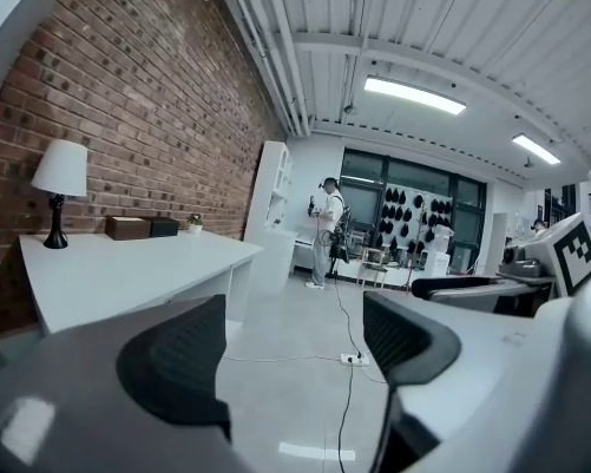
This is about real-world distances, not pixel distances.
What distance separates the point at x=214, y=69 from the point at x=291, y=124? Roughly 2.00 m
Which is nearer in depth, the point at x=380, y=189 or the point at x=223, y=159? The point at x=223, y=159
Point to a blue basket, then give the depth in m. Blue basket not visible
